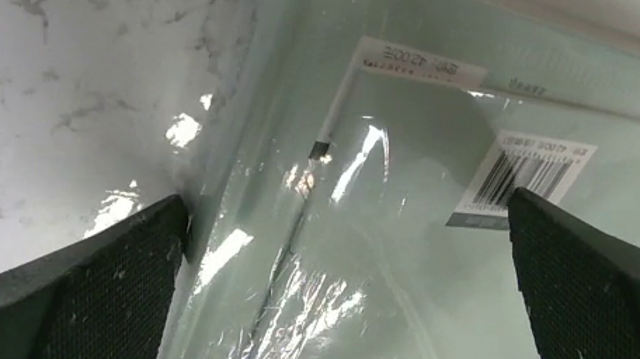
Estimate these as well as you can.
[INFO] the barcode sticker at x=542, y=164 left-right relation to gripper: Right.
[INFO] forward distance from the fingertips along the gripper's axis to the barcode sticker at x=542, y=164: 0.7 cm.
